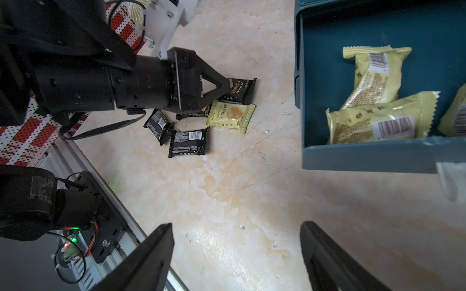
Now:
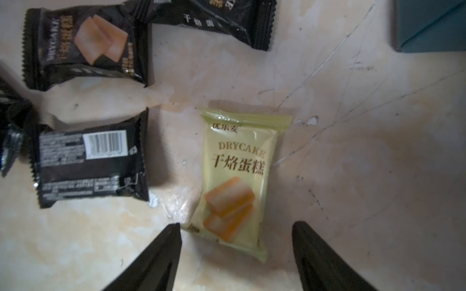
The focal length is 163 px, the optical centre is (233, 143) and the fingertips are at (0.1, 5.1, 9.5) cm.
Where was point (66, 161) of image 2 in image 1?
[182, 140]
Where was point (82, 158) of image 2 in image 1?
[187, 140]
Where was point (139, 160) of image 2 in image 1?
[204, 141]
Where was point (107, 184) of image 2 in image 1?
[192, 148]
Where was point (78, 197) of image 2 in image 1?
[182, 153]
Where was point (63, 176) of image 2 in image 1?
[180, 145]
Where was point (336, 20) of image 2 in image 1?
[278, 98]
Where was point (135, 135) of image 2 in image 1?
[204, 134]
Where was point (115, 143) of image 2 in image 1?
[198, 135]
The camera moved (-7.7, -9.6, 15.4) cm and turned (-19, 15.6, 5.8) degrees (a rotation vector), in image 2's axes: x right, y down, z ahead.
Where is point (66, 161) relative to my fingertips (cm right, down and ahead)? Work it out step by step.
Same point in image 1: (182, 140)
Lens distortion: small
Without the rotation = (182, 140) rotated by (19, -15.6, -5.8) degrees = (118, 88)
Shift in y = 88 - 161 = -73 px
Pixels from centre = 88 - 143 = -55 px
Depth = (focal length * move down - pixels from centre * move ahead) / shift = (163 * (-9.6) - (-55) * 15.4) / (-73) = (-1564.8 - (-847)) / (-73) = -717.8 / (-73) = 9.8 cm
Right of the camera = (x - centre x) * depth / focal length = (66 - 233) * 9.8 / 163 = -10.0 cm
Down from the camera = (y - centre y) * depth / focal length = (161 - 143) * 9.8 / 163 = 1.1 cm
Offset = (right, down, depth) - fingertips = (-10.0, 1.1, 9.8) - (0.1, 5.1, 9.5) = (-10.1, -4.0, 0.3) cm
Between the fingers? no
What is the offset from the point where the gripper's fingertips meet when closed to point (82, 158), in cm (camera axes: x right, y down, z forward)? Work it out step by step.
Same point in image 1: (187, 140)
Lens distortion: small
Without the rotation = (187, 140) rotated by (19, -15.6, -5.8) degrees = (125, 87)
Shift in y = 87 - 158 = -71 px
Pixels from centre = 87 - 143 = -56 px
Depth = (focal length * move down - pixels from centre * move ahead) / shift = (163 * (-9.6) - (-56) * 15.4) / (-71) = (-1564.8 - (-862.4)) / (-71) = -702.4 / (-71) = 9.9 cm
Right of the camera = (x - centre x) * depth / focal length = (82 - 233) * 9.9 / 163 = -9.2 cm
Down from the camera = (y - centre y) * depth / focal length = (158 - 143) * 9.9 / 163 = 0.9 cm
Offset = (right, down, depth) - fingertips = (-9.2, 0.9, 9.9) - (0.1, 5.1, 9.5) = (-9.3, -4.2, 0.4) cm
Between the fingers? no
